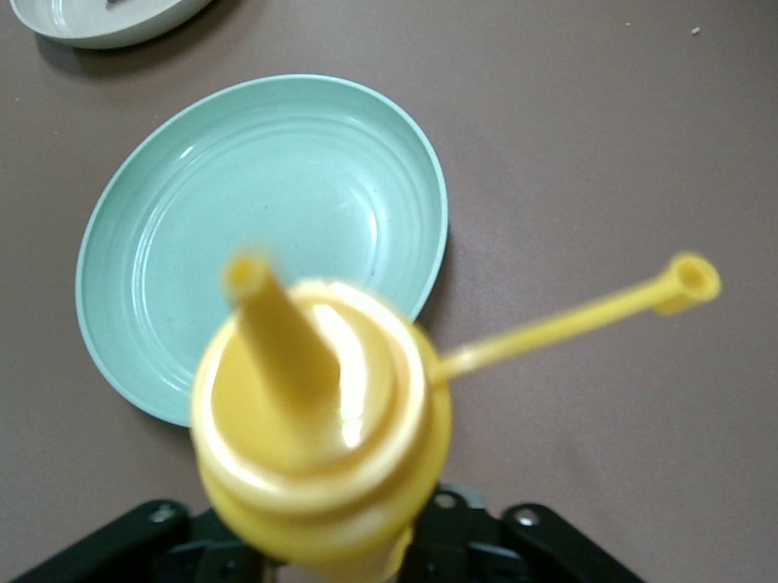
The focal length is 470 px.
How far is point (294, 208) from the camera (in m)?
0.261
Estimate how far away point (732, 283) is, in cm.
20.9
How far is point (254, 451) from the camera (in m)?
0.099
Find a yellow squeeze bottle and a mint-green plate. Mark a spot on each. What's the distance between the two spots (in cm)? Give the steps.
Yellow squeeze bottle: at (322, 401), depth ≈ 10.4 cm
Mint-green plate: at (304, 169), depth ≈ 27.0 cm
Difference in the image plane ≈ 10.1 cm
Depth difference = 27.0 − 10.4 = 16.6 cm
Total distance = √(difference in the image plane² + depth difference²) = √(10.1² + 16.6²) = 19.4 cm
